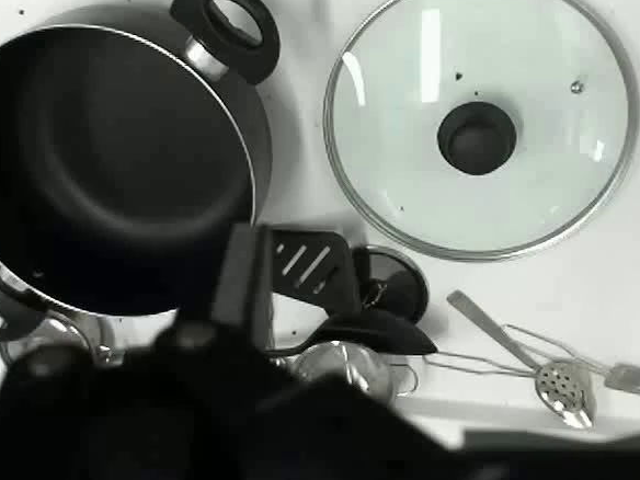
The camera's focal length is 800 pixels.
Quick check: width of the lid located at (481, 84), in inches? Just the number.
9.8
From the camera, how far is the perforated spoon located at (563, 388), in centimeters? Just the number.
74.2
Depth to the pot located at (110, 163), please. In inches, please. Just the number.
28.6
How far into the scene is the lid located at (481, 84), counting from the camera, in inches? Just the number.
25.3
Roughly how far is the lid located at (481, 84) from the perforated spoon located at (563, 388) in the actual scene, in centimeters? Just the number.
30.3
